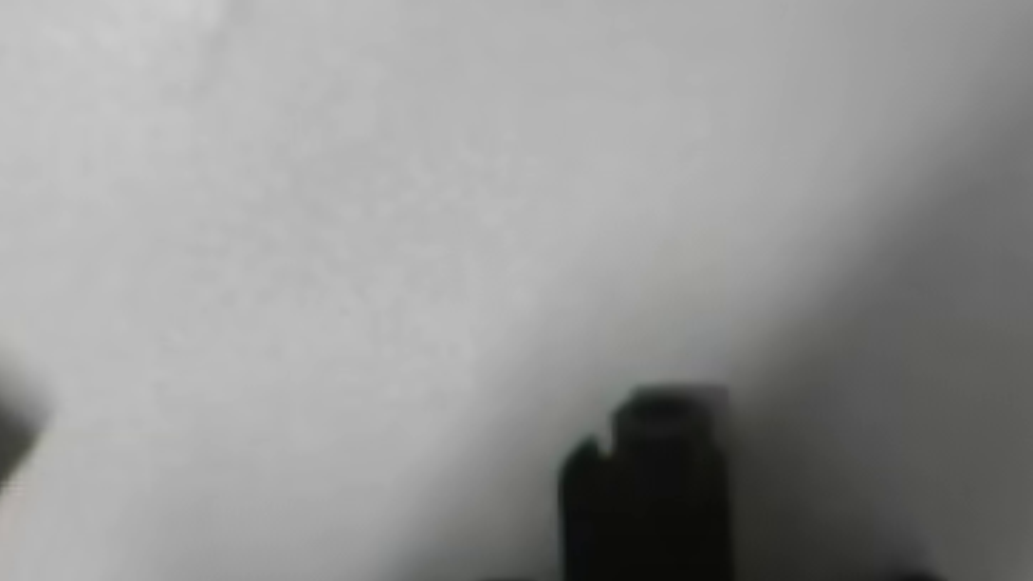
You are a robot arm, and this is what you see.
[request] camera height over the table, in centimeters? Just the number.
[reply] 9.6
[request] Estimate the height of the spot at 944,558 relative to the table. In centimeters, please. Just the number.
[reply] 0.0
